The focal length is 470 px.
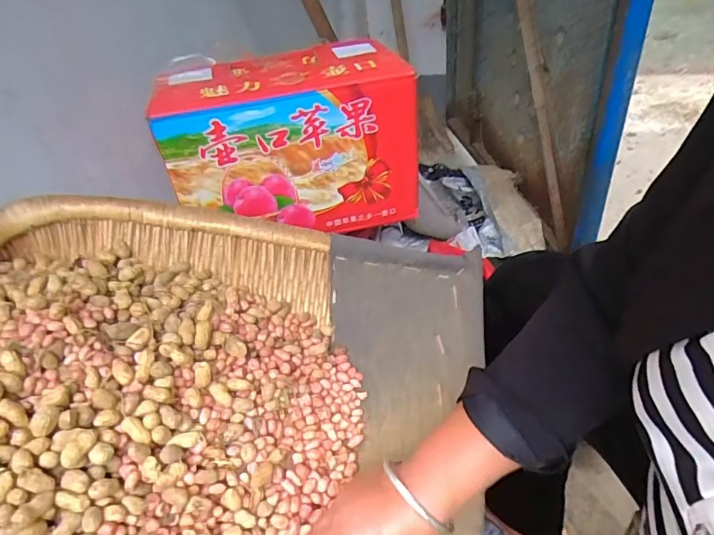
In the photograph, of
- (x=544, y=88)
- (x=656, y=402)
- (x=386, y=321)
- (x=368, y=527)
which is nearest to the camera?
(x=656, y=402)

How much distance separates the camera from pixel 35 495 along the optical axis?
35.3cm

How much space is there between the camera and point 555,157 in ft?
3.576

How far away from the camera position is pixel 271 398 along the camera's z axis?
47.9 cm

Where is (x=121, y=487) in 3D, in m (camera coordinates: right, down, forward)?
(-0.195, 0.182, 0.391)

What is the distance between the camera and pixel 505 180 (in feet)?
4.270

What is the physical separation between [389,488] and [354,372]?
186mm

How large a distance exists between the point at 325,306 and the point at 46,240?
0.363m

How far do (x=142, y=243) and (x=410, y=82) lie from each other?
41.9 centimetres

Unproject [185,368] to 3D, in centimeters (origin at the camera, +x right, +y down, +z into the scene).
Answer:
(-16.9, 9.9, 46.6)

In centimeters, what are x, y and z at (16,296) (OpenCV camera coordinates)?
(-37.4, 3.2, 52.0)

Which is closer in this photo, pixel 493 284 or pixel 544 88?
pixel 493 284

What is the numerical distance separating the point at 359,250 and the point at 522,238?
2.378 feet

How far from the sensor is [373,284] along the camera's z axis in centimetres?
59.2

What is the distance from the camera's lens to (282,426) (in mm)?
473

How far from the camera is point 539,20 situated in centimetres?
101.4

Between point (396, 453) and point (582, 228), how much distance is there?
0.742 metres

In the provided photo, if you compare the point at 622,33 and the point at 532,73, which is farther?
the point at 532,73

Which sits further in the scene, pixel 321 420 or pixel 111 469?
pixel 321 420

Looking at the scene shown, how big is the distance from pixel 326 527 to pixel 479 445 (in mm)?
129

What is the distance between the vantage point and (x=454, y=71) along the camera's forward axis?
173.0 centimetres

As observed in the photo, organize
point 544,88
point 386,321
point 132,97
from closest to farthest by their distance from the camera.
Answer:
1. point 386,321
2. point 132,97
3. point 544,88

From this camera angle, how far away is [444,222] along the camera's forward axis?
128.2 centimetres
